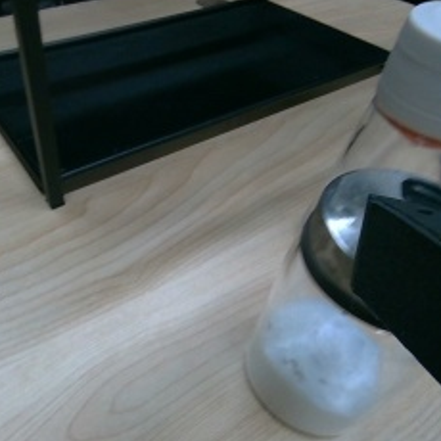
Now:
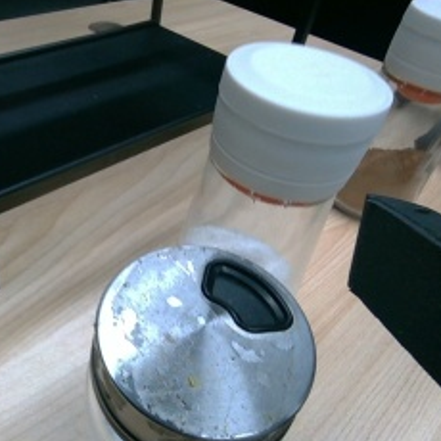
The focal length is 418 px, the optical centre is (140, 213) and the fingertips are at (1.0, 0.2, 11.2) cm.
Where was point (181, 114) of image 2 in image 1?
[300, 83]
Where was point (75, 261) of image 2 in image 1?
[213, 208]
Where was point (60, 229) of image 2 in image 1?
[196, 180]
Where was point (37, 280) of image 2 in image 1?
[182, 221]
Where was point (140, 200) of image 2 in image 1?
[266, 159]
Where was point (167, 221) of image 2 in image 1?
[293, 179]
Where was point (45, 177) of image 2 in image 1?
[177, 135]
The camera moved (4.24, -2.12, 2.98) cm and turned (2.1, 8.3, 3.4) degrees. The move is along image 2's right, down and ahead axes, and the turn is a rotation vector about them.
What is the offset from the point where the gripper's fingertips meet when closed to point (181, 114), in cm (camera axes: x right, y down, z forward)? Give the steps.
In image 1: (300, 83)
Lens distortion: small
Without the rotation = (300, 83) rotated by (-2.1, -8.3, -3.4) degrees = (226, 98)
Parallax in x = 226 - 181 = 45 px
Pixels from centre = 226 - 140 = 86 px
Depth = (focal length * move right - pixels from centre * move ahead) / parallax = (418 * 4.24 - 86 * 2.98) / 45 = (1772.32 - 256.28) / 45 = 1516.04 / 45 = 33.7 cm
Right of the camera = (x - centre x) * depth / focal length = (181 - 140) * 33.7 / 418 = 3.3 cm
Down from the camera = (y - centre y) * depth / focal length = (114 - 213) * 33.7 / 418 = -8.0 cm
From the fingertips = (right, down, depth) - fingertips = (3.3, -8.0, 33.7) - (1.0, 0.2, 11.2) = (2.3, -8.2, 22.5) cm
Would closing now pinch that exact spot? no
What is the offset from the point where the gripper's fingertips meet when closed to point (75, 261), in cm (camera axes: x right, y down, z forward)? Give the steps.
In image 1: (213, 208)
Lens distortion: small
Without the rotation = (213, 208) rotated by (-2.1, -8.3, -3.4) degrees = (152, 221)
Parallax in x = 152 - 75 = 77 px
Pixels from centre = 152 - 140 = 12 px
Depth = (focal length * move right - pixels from centre * move ahead) / parallax = (418 * 4.24 - 12 * 2.98) / 77 = (1772.32 - 35.76) / 77 = 1736.56 / 77 = 22.6 cm
Right of the camera = (x - centre x) * depth / focal length = (75 - 140) * 22.6 / 418 = -3.5 cm
Down from the camera = (y - centre y) * depth / focal length = (261 - 213) * 22.6 / 418 = 2.6 cm
From the fingertips = (right, down, depth) - fingertips = (-3.5, 2.6, 22.6) - (1.0, 0.2, 11.2) = (-4.5, 2.4, 11.4) cm
Would closing now pinch that exact spot? no
